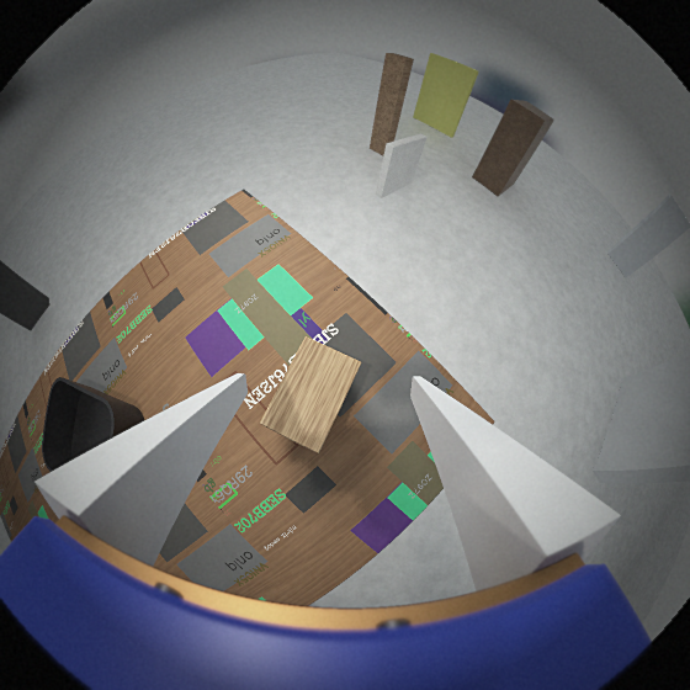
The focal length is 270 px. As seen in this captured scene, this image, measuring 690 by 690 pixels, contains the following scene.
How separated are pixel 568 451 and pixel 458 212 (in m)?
1.352

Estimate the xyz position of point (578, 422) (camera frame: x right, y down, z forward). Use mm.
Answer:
(1144, 377, 908)

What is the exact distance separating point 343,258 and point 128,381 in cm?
94.9

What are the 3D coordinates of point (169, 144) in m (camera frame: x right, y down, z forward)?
(-1.435, -1.636, 1.391)

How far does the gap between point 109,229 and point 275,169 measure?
111.8 cm

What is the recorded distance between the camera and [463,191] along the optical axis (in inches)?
52.19

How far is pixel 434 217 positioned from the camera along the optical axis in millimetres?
1207

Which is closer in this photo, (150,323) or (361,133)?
(150,323)

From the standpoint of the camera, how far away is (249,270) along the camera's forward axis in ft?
1.033

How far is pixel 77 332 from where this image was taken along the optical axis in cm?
26.5

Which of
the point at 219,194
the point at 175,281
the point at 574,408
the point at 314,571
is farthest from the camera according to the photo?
the point at 219,194

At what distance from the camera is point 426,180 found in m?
1.320

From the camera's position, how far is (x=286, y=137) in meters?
1.400

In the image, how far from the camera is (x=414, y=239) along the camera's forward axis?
3.737 feet

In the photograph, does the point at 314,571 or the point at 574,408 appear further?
the point at 574,408

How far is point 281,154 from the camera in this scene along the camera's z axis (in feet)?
4.322

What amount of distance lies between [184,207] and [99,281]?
0.622 m
